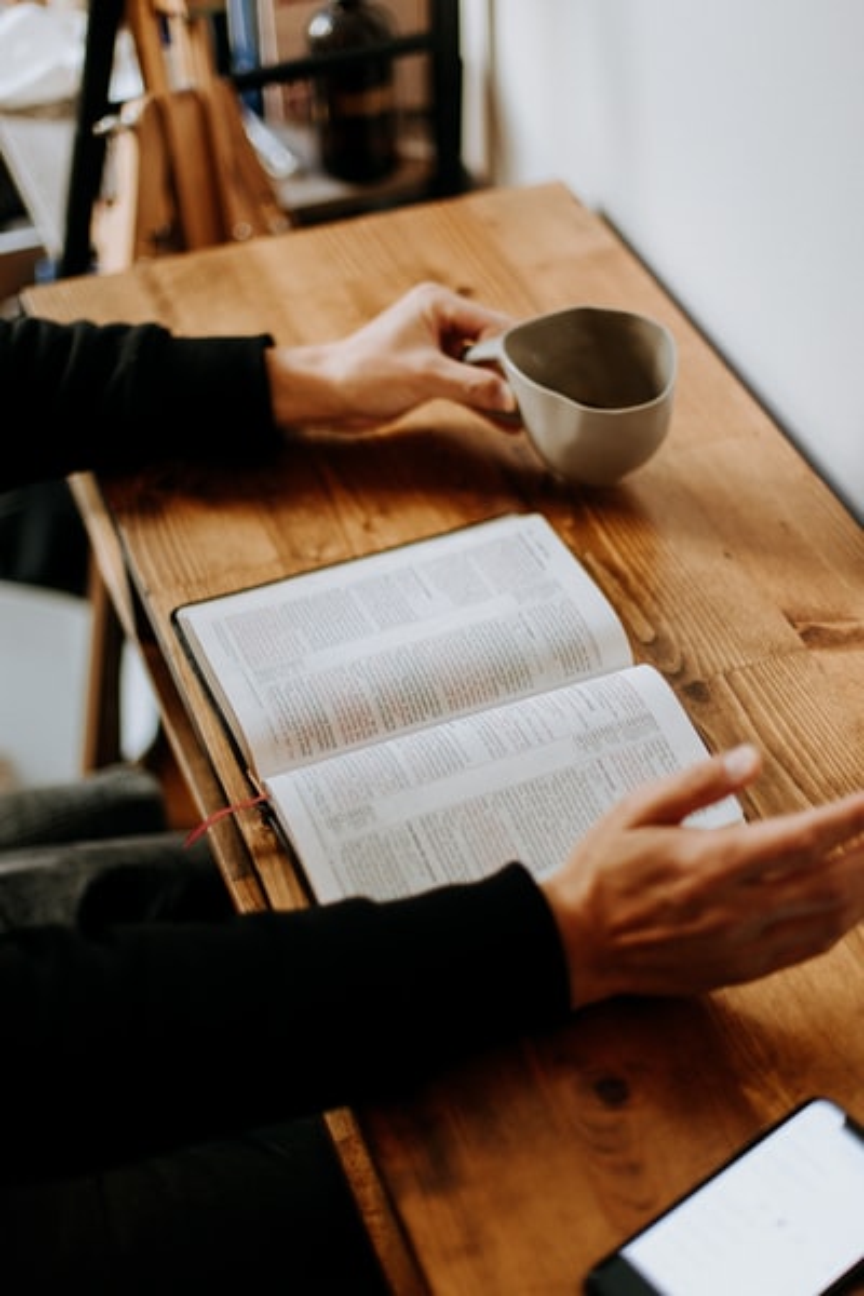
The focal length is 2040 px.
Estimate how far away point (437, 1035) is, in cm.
85.4
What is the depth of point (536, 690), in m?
0.989
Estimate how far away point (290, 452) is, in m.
1.151
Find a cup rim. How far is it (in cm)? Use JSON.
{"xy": [599, 312], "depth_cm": 109.0}
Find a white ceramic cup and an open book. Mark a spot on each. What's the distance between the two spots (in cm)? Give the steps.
White ceramic cup: pixel (588, 387), depth ≈ 111.6 cm
Open book: pixel (439, 709), depth ≈ 97.8 cm
Gap across the image ≈ 19.0 cm
Depth gap = 111.6 − 97.8 = 13.8 cm
Total distance = √(gap across the image² + depth gap²) = √(19.0² + 13.8²) = 23.5 cm
